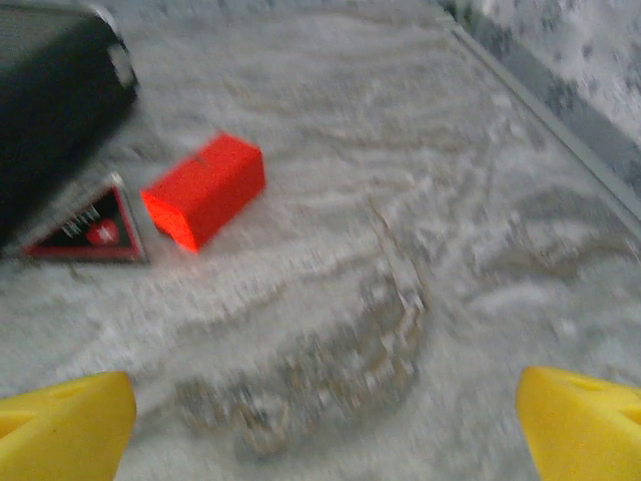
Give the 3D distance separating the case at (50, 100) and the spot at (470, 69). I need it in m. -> 0.310 m
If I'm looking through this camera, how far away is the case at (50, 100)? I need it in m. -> 0.207 m
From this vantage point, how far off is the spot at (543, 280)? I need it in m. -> 0.196 m
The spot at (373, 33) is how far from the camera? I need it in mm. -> 377 mm
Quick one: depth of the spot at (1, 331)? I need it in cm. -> 17.2 cm
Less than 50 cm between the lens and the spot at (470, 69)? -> Yes
